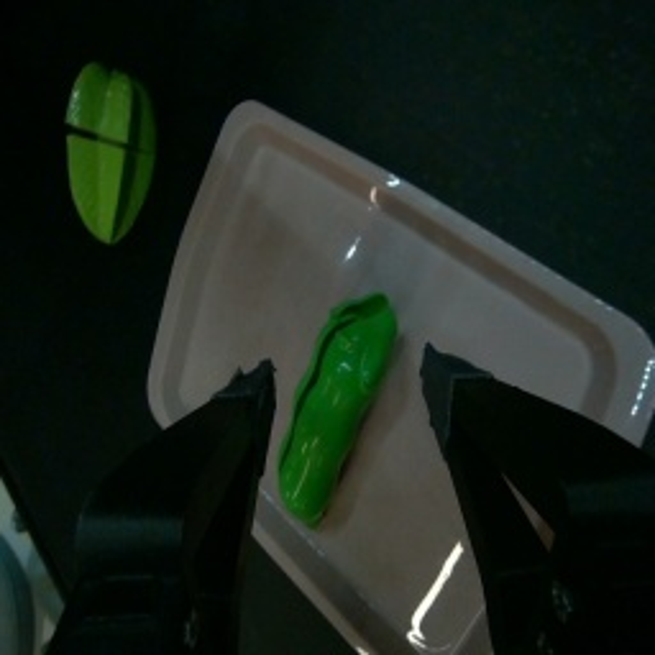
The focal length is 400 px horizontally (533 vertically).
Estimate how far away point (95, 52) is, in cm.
31.0
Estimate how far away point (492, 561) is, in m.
0.10
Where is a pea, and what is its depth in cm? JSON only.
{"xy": [341, 410], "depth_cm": 17.8}
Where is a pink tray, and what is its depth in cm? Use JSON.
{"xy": [244, 205], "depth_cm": 23.4}
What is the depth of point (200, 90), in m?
0.26
